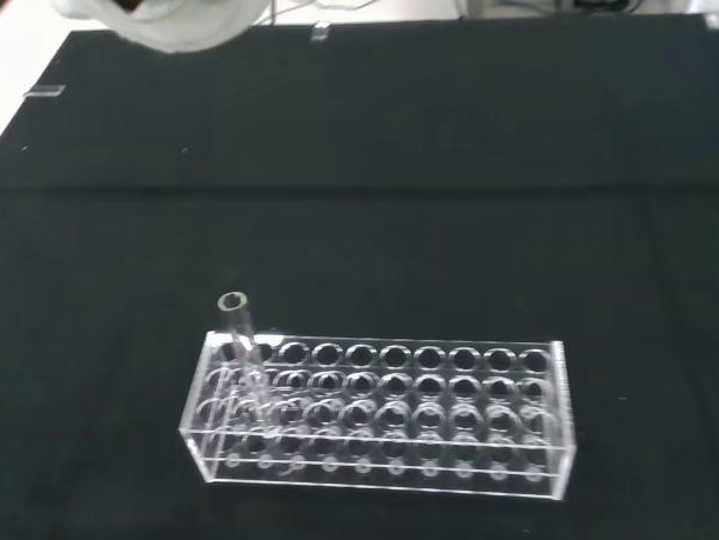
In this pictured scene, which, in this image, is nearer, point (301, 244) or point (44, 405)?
point (44, 405)

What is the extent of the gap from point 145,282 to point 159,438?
0.551 feet

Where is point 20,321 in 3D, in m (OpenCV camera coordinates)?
(-0.298, 0.046, 0.639)

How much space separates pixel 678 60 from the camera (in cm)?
85.2

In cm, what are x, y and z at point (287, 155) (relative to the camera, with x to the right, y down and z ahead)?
(-7.8, -12.3, 77.7)

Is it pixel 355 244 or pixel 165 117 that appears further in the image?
pixel 165 117

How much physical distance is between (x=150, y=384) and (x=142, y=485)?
8.9 cm

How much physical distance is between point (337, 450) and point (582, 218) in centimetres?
32.9

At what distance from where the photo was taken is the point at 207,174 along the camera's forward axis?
0.764 metres

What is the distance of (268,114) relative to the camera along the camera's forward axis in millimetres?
830

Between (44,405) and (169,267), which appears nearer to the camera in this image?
(44,405)

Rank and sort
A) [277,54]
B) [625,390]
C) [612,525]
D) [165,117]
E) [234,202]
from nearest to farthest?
[612,525] → [625,390] → [234,202] → [165,117] → [277,54]

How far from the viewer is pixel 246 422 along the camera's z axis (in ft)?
1.799

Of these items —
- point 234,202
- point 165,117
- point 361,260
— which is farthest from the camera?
point 165,117

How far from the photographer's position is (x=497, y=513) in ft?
1.612

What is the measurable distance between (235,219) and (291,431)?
0.834 ft

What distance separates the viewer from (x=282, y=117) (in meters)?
0.827

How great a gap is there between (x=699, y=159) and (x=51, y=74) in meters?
0.767

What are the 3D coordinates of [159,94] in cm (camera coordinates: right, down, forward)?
(-24.1, -21.1, 87.3)

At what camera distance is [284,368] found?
57.7cm

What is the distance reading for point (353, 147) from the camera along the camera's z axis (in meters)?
0.779

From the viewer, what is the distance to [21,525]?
1.670 feet

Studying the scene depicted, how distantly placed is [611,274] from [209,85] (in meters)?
0.526
